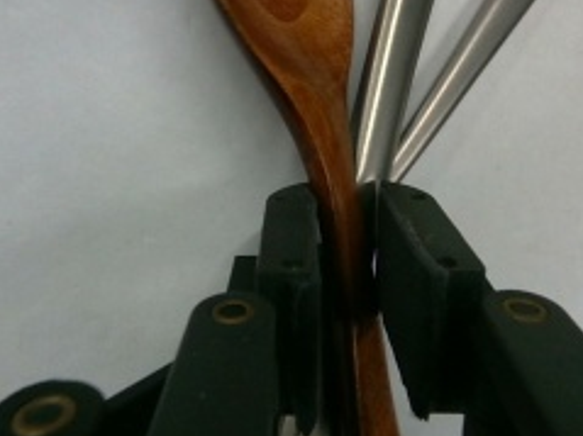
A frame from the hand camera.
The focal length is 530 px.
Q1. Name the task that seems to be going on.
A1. picking up a wooden utensil

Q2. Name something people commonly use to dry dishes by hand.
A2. a tea towel

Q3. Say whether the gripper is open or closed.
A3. mostly closed

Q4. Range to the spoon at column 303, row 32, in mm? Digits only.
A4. 94

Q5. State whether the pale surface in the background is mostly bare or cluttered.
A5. mostly bare

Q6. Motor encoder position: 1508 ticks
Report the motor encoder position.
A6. 1508 ticks

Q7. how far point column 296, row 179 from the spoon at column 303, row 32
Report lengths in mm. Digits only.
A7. 33

